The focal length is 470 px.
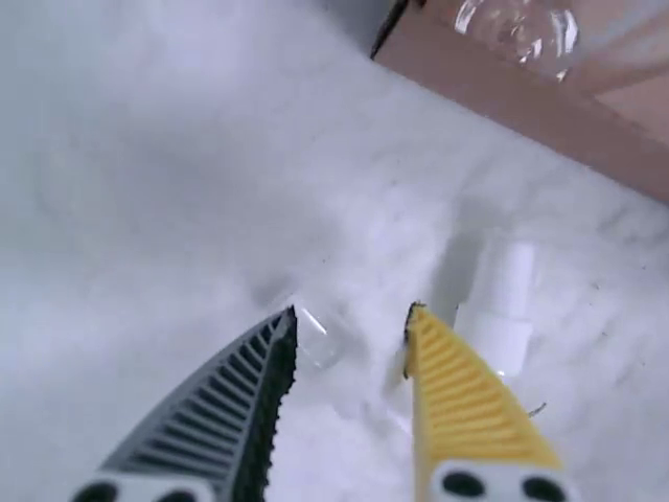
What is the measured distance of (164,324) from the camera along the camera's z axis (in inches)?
5.89

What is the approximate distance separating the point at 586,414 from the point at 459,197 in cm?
9.1

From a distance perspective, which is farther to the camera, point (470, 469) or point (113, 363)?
point (113, 363)

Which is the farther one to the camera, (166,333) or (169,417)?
(166,333)

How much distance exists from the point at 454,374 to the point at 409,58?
0.293ft

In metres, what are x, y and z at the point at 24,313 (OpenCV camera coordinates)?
(-0.096, 0.019, 0.145)

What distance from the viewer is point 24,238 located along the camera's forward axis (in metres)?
0.14

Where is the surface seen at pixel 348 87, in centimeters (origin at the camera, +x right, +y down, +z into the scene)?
(0.4, -5.2, 14.8)

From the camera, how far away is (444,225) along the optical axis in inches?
6.11

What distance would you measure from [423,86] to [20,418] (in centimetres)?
16.5

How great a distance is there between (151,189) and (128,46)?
4.2 cm

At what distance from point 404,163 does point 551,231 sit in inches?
2.18

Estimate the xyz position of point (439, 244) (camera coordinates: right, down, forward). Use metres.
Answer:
(0.034, -0.003, 0.156)

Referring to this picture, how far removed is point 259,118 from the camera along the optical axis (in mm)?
146

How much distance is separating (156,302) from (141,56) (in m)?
0.07

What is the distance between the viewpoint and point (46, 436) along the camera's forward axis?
0.490 feet

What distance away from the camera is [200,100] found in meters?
0.14

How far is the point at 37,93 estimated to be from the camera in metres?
0.14

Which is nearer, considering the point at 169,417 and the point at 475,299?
the point at 169,417

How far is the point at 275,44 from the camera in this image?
14.5cm

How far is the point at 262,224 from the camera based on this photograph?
14.9cm
